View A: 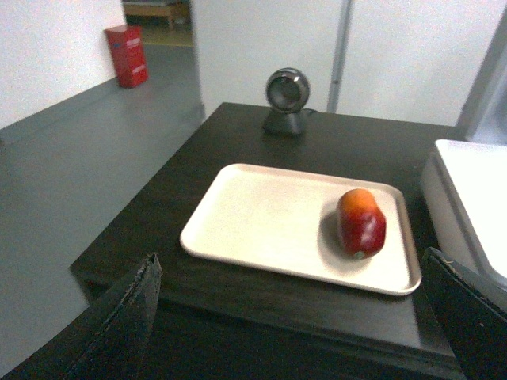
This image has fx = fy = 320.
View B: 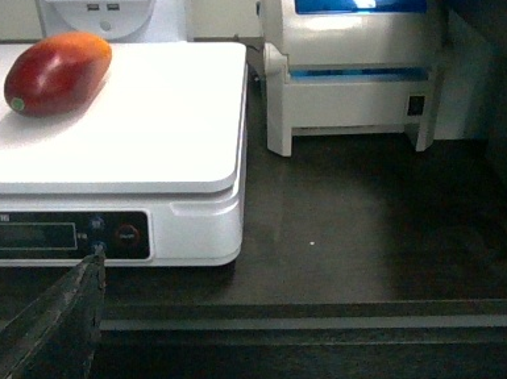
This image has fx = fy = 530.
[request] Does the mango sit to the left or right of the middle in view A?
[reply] Right.
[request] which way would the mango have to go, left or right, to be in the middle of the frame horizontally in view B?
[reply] Right.
